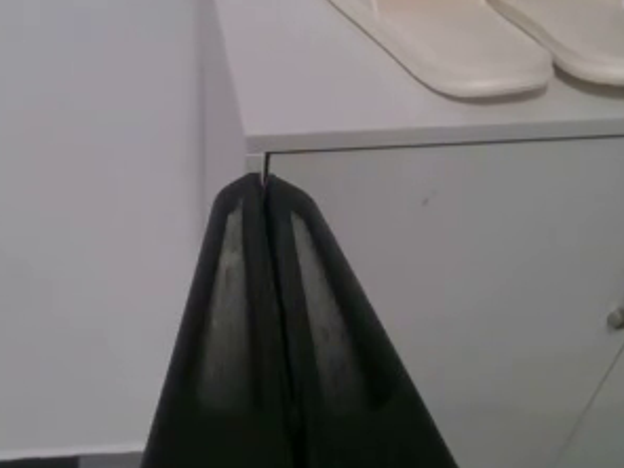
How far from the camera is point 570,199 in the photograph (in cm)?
32.3

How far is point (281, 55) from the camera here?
31.4 centimetres

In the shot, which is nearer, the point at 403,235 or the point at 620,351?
the point at 403,235

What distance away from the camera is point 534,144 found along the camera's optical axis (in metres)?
0.299

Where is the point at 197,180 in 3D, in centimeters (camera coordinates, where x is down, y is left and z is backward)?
(-4.3, 9.5, -55.5)

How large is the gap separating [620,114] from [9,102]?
0.392 meters

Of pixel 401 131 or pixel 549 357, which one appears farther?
pixel 549 357

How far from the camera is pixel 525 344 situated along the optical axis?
389 mm

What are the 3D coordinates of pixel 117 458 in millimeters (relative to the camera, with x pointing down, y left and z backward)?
(261, 227, -775)

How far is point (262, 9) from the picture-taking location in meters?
0.356

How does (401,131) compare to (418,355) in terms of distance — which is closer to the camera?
(401,131)

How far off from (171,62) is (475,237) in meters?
0.270

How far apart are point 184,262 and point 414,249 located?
1.083 feet

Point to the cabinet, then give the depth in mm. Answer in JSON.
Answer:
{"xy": [462, 304], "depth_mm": 354}

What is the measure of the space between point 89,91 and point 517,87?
317 mm

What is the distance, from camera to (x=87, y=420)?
727 mm

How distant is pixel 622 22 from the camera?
1.118ft

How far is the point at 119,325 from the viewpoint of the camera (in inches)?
25.25
